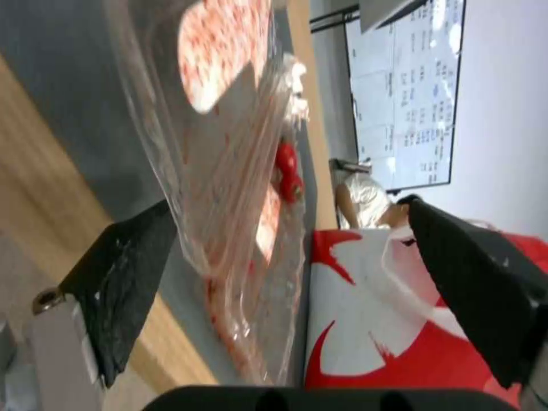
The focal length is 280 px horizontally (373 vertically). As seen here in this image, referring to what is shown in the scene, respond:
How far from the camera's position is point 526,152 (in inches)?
102.21

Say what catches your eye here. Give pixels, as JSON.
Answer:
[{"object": "tray", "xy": [229, 170]}]

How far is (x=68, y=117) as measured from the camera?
0.094 meters

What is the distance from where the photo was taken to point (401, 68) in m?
2.584

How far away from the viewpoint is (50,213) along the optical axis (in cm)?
8.7

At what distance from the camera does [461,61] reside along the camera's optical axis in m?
2.363

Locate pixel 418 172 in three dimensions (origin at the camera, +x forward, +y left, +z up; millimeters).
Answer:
(3015, -1592, 276)

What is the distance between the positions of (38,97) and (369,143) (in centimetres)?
333.7

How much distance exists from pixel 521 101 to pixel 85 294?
10.831 ft

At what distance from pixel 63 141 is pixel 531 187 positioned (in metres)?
3.764

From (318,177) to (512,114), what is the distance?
2829 mm

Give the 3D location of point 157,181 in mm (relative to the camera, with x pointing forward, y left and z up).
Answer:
(132, 55, 9)

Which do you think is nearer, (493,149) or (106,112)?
(106,112)

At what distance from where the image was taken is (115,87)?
0.112m

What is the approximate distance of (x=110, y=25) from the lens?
11.2cm

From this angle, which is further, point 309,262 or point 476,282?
point 309,262

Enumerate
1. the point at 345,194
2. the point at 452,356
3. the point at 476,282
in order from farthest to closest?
1. the point at 345,194
2. the point at 452,356
3. the point at 476,282

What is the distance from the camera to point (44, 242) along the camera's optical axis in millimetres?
86
